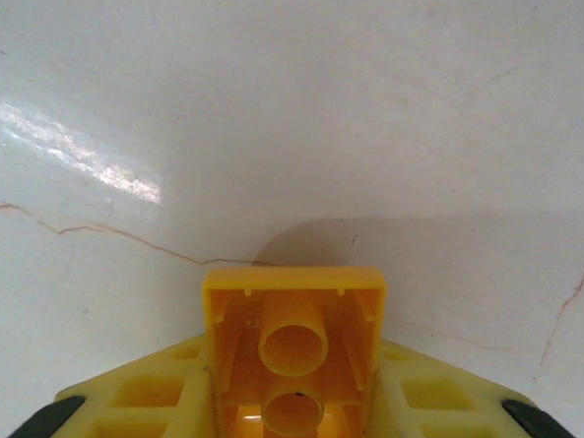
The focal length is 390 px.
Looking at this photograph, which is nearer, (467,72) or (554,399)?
(467,72)

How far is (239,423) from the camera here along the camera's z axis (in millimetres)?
93

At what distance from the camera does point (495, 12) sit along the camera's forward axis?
73 mm

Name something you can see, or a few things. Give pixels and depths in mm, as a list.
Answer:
- yellow brick [294, 307]: 72 mm

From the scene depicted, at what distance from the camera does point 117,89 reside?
74 mm

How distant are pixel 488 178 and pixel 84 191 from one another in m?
0.088

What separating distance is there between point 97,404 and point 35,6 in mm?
70

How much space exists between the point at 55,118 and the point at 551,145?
103 millimetres

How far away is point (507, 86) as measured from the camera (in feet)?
0.257

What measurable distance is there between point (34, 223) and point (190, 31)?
0.053 meters

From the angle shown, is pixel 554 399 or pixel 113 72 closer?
pixel 113 72

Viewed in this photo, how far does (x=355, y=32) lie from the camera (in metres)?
0.073

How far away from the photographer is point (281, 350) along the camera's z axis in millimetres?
75

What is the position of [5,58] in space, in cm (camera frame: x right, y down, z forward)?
(-5.3, -3.0, 7.1)

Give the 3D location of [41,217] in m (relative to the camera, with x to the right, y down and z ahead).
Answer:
(-0.054, 0.000, 0.082)

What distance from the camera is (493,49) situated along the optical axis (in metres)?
0.076

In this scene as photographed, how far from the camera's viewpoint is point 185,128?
0.254 ft
